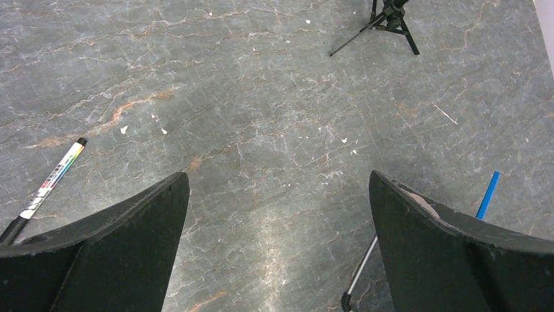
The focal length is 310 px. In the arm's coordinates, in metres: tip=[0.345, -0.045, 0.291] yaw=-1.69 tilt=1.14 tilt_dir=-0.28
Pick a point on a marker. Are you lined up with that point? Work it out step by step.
Marker: pixel (12, 232)
Spot straight below the gripper: (207, 201)
Error right in the picture ~ -0.201 m
Error up in the picture ~ -0.034 m
Picture right, in the arm's axes = (cos(yaw), sin(yaw)) = (cos(-1.69), sin(-1.69)) = (-0.119, -0.993)
Picture up, in the arm's axes = (-sin(yaw), cos(yaw)) = (0.993, -0.119)
Move = error right * picture right + error up * picture up = -0.201 * (-0.119, -0.993) + (-0.034) * (0.993, -0.119) = (-0.010, 0.204) m
Goal = tip + move = (0.345, -0.045) + (-0.010, 0.204) = (0.335, 0.159) m
Length of the move = sqrt((-0.010)**2 + 0.204**2) = 0.204 m
Lined up (within 0.02 m)? 0.204 >= 0.02, so no
